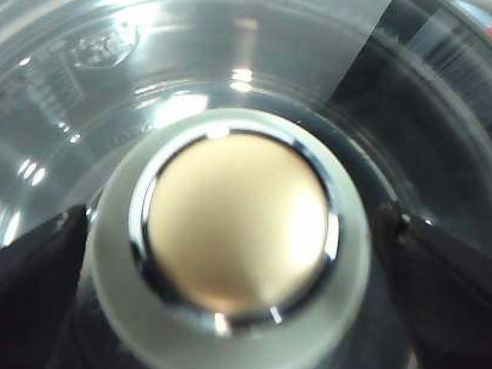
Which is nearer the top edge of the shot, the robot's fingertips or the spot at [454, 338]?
the robot's fingertips
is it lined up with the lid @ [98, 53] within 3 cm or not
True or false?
false
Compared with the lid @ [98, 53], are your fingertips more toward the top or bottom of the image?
bottom
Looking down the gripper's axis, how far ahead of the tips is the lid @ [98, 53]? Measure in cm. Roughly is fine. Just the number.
9
